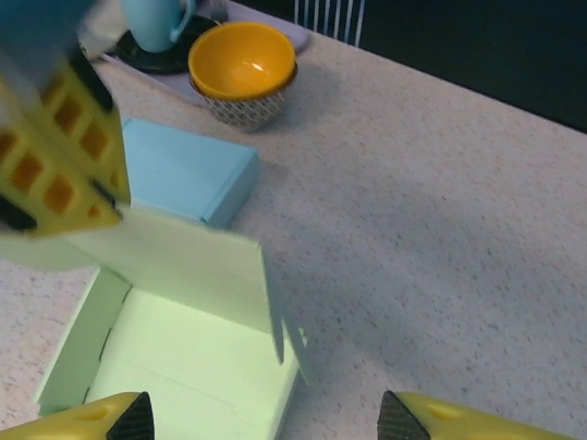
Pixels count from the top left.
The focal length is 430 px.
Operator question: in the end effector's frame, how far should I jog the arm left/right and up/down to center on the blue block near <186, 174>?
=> 0.070 metres to the left / 0.036 metres down
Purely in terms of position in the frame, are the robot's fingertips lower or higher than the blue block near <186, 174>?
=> Lower
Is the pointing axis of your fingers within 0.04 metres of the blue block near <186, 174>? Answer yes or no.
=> No
